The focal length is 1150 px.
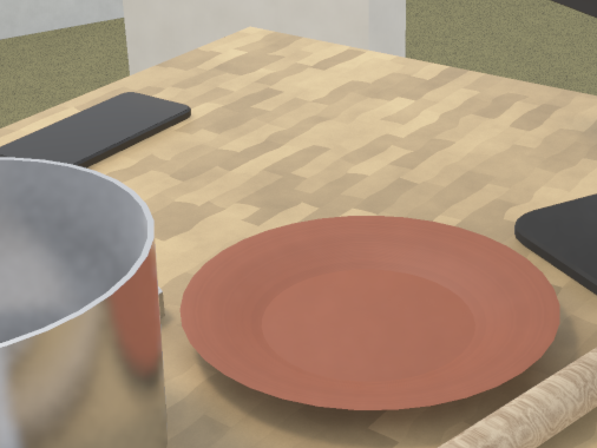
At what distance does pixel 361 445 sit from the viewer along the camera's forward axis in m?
0.563

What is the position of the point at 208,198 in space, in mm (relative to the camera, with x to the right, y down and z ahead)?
(-64, -18, 819)

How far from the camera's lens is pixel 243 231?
2.531 ft

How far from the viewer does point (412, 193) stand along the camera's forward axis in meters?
0.817

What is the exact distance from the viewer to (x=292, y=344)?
638 millimetres

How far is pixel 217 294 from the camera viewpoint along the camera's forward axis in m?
0.670

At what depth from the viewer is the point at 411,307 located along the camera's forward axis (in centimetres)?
67.1

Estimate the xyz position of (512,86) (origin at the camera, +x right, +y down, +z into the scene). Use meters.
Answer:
(0.186, -0.119, 1.005)

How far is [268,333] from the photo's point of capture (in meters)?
0.649

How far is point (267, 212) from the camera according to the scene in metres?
0.796

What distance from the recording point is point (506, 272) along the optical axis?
682mm
